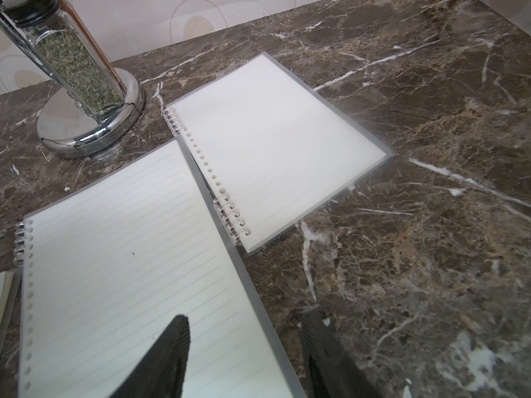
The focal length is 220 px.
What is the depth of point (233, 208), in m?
0.20
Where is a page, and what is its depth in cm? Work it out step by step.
Pixel: (278, 152)
Edge pixels: (206, 180), (332, 108)
Size in the image = sqrt((332 - 206)^2 + (180 - 108)^2) = 145 px
Physical size: about 14.9 cm
Depth = focal length * physical size / size in the image = 220 * 14.9 / 145 = 22.6 cm
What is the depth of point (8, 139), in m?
0.33
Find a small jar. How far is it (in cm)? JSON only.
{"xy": [57, 35], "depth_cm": 20.7}
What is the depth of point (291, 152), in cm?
22.2
